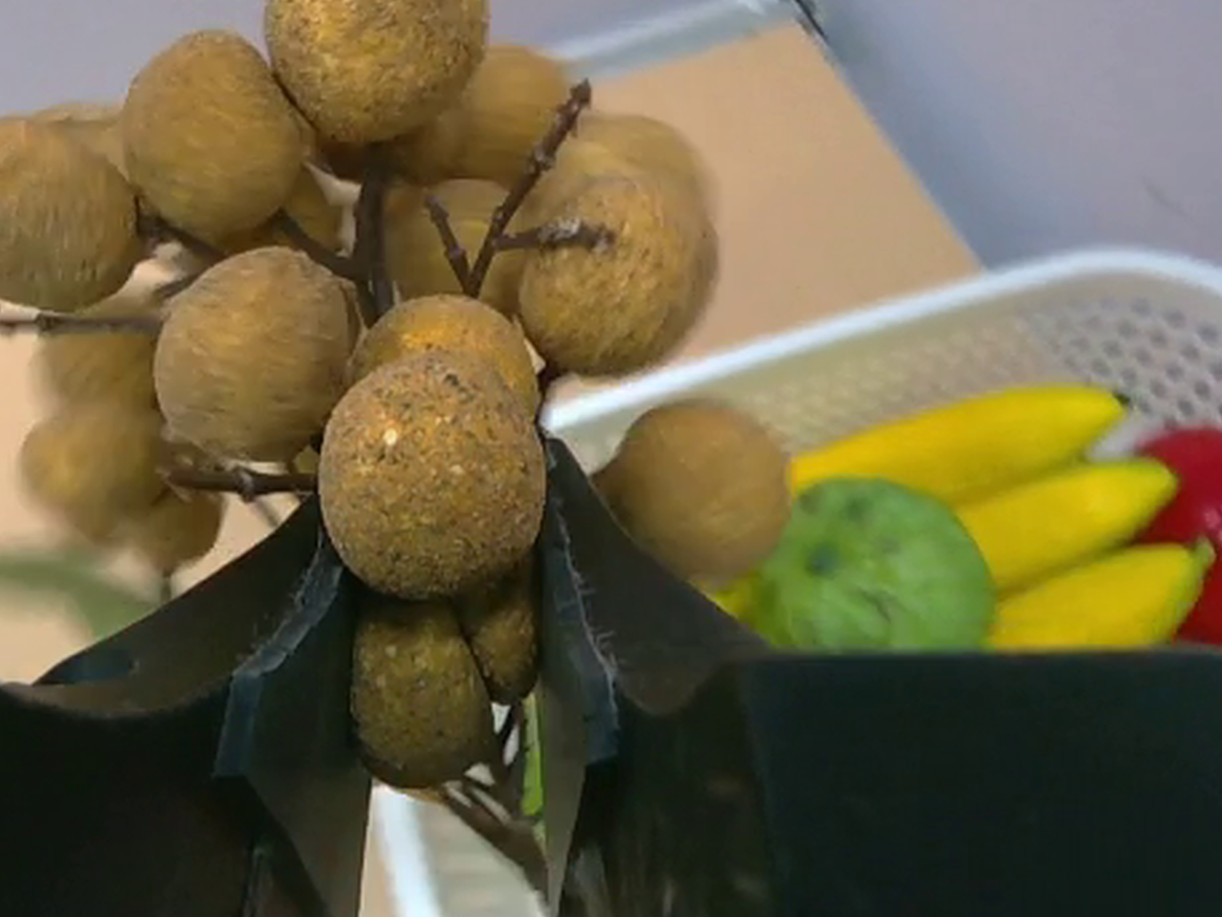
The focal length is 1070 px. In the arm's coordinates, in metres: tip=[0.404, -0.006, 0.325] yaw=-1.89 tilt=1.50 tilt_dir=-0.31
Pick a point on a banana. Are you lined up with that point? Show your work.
Banana: pixel (1076, 511)
Where the gripper would land if it went straight down: (444, 465)
Error right in the image ≈ 0.169 m
Error up in the image ≈ 0.076 m (measured parallel to the ground, though from here the point appears below the landing spot)
Image right, in the arm's axes = (cos(yaw), sin(yaw)) = (cos(-1.89), sin(-1.89)) = (-0.314, -0.949)
Image up, in the arm's axes = (-sin(yaw), cos(yaw)) = (0.949, -0.314)
Move = error right × image right + error up × image up = 0.169 × (-0.314, -0.949) + 0.076 × (0.949, -0.314) = (0.019, -0.184) m
Goal = tip + move = (0.404, -0.006) + (0.019, -0.184) = (0.423, -0.190) m
Length of the move = √(0.019² + (-0.184)²) = 0.185 m
Lined up (within 0.02 m)? 0.185 ≥ 0.02, so no
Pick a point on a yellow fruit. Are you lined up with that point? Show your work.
Yellow fruit: pixel (963, 450)
Where the gripper would land if it went straight down: (444, 465)
Error right in the image ≈ 0.141 m
Error up in the image ≈ 0.102 m
Image right, in the arm's axes = (cos(yaw), sin(yaw)) = (cos(-1.89), sin(-1.89)) = (-0.314, -0.949)
Image up, in the arm's axes = (-sin(yaw), cos(yaw)) = (0.949, -0.314)
Move = error right × image right + error up × image up = 0.141 × (-0.314, -0.949) + 0.102 × (0.949, -0.314) = (0.053, -0.166) m
Goal = tip + move = (0.404, -0.006) + (0.053, -0.166) = (0.457, -0.172) m
Length of the move = √(0.053² + (-0.166)²) = 0.174 m
Lined up (within 0.02 m)? 0.174 ≥ 0.02, so no
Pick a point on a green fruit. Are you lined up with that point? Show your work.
Green fruit: pixel (875, 565)
Where the gripper would land if it went straight down: (444, 465)
Error right in the image ≈ 0.099 m
Error up in the image ≈ 0.055 m (measured parallel to the ground, though from here the point appears below the landing spot)
Image right, in the arm's axes = (cos(yaw), sin(yaw)) = (cos(-1.89), sin(-1.89)) = (-0.314, -0.949)
Image up, in the arm's axes = (-sin(yaw), cos(yaw)) = (0.949, -0.314)
Move = error right × image right + error up × image up = 0.099 × (-0.314, -0.949) + 0.055 × (0.949, -0.314) = (0.021, -0.111) m
Goal = tip + move = (0.404, -0.006) + (0.021, -0.111) = (0.425, -0.117) m
Length of the move = √(0.021² + (-0.111)²) = 0.113 m
Lined up (within 0.02 m)? 0.113 ≥ 0.02, so no
